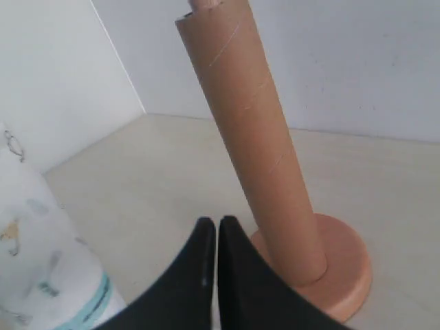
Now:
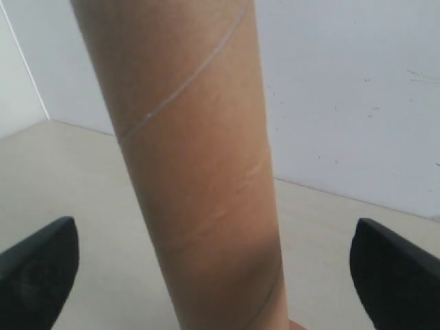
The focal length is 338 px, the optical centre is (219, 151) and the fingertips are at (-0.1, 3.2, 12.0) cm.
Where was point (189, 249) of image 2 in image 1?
[236, 128]
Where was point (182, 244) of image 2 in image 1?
[233, 125]
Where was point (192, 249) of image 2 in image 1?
[238, 128]
